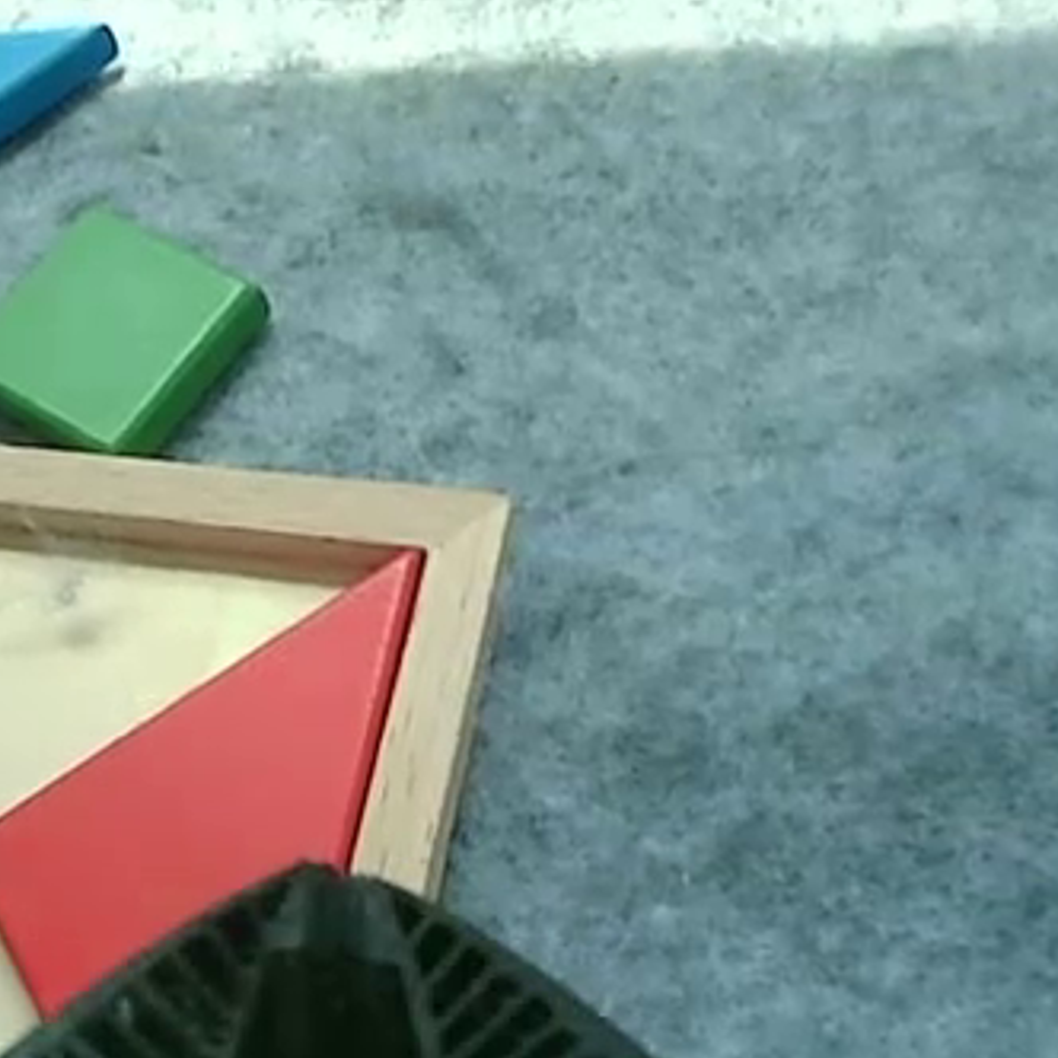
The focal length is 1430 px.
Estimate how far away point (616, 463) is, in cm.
19.7
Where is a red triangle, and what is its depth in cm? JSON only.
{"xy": [243, 779], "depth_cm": 17.4}
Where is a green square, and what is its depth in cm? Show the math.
Pixel: (116, 333)
Opposite edges: (32, 429), (185, 249)
Size in the image = √((185 − 32)² + (429 − 249)²) = 236 px
True size ≈ 3.6 cm
Depth = focal length × true size / size in the image = 1430 × 3.6 / 236 = 21.8 cm
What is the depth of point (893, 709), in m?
0.17
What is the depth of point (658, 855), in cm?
17.1
